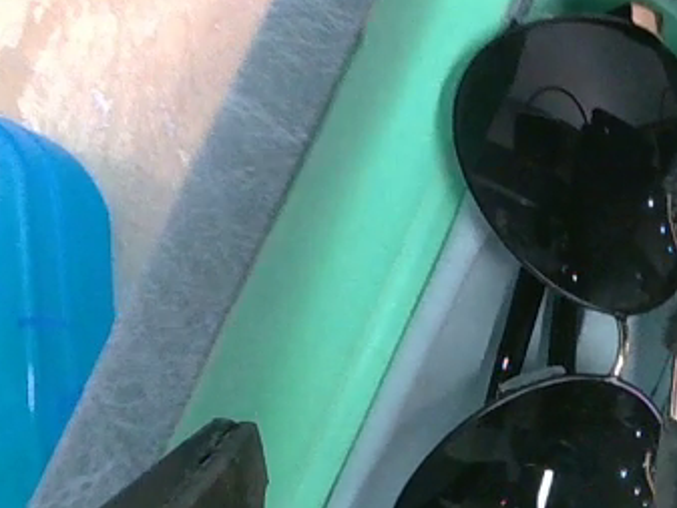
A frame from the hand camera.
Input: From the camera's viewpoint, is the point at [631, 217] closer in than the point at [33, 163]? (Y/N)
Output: Y
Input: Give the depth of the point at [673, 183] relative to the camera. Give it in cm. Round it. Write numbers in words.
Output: Twelve centimetres
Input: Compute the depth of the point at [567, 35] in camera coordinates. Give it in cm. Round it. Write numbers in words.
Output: Sixteen centimetres
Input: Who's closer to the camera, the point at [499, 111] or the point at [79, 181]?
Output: The point at [499, 111]
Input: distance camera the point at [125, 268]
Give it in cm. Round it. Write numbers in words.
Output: Twenty-three centimetres
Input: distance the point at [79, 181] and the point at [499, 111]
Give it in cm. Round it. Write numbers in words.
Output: Twelve centimetres
